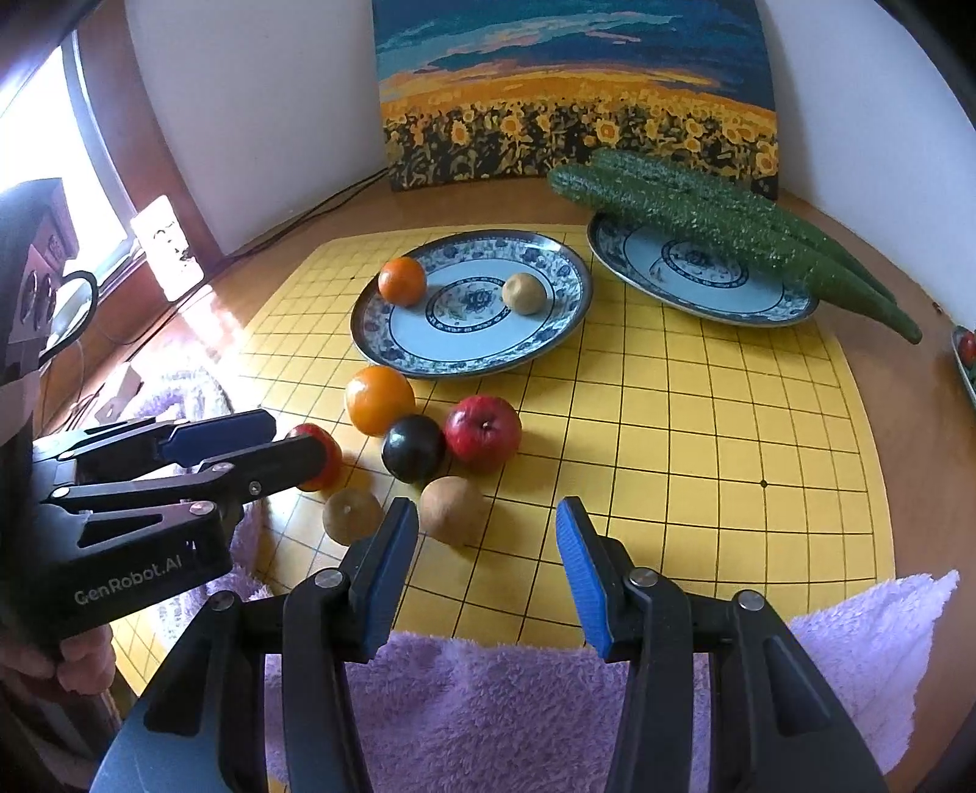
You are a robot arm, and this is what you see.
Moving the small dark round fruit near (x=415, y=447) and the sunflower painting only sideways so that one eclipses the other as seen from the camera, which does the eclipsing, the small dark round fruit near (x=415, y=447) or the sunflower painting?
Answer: the small dark round fruit
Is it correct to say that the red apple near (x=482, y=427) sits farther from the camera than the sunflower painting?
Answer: no
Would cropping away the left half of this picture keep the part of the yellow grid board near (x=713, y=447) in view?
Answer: yes
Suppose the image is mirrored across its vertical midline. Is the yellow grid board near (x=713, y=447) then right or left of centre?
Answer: left
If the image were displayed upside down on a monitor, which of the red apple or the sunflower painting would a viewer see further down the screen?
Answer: the sunflower painting
